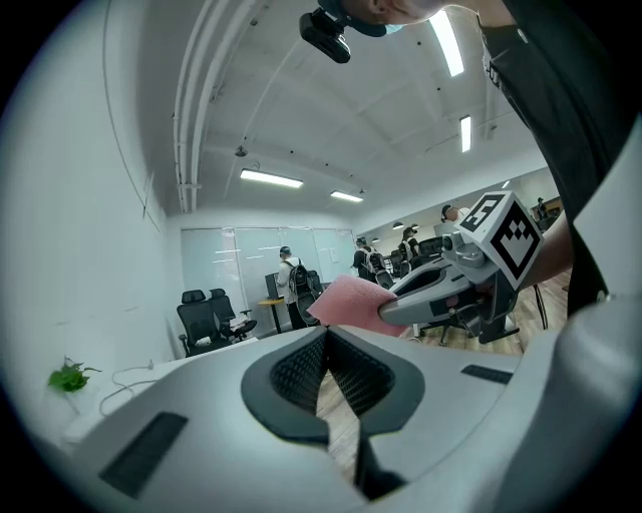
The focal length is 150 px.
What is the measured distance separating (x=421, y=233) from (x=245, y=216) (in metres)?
7.386

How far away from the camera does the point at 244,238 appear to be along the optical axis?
309.4cm

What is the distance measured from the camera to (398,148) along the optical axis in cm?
326.4

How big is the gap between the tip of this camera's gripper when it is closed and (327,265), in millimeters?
4530

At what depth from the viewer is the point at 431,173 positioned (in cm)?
400.5

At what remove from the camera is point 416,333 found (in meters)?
1.637

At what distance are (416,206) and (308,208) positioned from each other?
142.20 inches

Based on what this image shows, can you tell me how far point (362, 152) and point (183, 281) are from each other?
189.08 inches

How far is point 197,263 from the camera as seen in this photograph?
234.8cm

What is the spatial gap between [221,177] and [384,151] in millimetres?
3993

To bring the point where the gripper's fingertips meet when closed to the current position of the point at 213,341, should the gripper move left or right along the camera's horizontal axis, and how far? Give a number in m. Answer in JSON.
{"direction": "left", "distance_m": 1.528}

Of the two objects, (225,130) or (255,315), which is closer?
(225,130)

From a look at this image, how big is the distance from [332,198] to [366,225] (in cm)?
172.5

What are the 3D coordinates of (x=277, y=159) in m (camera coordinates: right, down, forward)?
(-0.945, -1.955, 2.742)

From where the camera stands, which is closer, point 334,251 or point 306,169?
point 306,169

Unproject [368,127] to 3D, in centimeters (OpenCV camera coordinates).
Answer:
(96.0, -270.5, 258.7)

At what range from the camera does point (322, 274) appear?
4418mm

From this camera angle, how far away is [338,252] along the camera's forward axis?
5.088 meters

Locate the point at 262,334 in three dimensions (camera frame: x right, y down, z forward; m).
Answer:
(-1.312, 1.714, 2.906)

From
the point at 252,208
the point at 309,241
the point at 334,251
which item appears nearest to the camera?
the point at 252,208

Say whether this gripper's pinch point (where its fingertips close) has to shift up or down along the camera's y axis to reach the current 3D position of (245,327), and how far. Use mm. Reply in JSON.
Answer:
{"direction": "down", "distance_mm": 1180}

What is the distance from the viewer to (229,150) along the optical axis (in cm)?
210.0

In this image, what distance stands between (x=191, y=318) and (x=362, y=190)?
4.356 meters

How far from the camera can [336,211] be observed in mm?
5479

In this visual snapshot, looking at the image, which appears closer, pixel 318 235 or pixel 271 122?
pixel 271 122

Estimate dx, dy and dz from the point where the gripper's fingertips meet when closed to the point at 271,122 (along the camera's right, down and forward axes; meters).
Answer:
(-0.926, -2.390, 1.980)

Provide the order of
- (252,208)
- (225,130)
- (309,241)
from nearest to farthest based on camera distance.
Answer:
(225,130), (252,208), (309,241)
